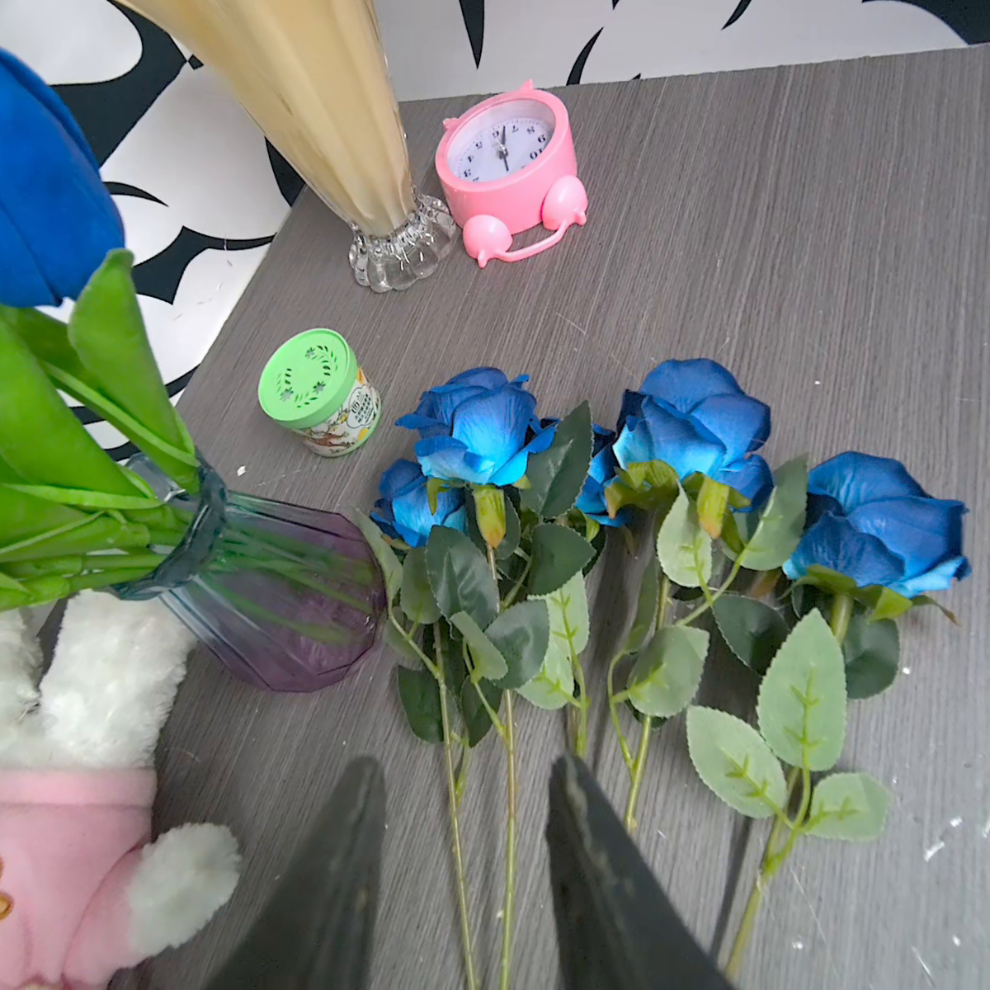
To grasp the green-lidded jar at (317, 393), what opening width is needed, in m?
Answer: 0.059 meters.
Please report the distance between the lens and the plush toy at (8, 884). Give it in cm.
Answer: 24.7 centimeters.
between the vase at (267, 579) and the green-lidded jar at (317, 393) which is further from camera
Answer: The green-lidded jar.
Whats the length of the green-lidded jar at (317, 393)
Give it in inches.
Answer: 3.3 inches.
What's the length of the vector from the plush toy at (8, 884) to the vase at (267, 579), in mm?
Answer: 175 millimeters.
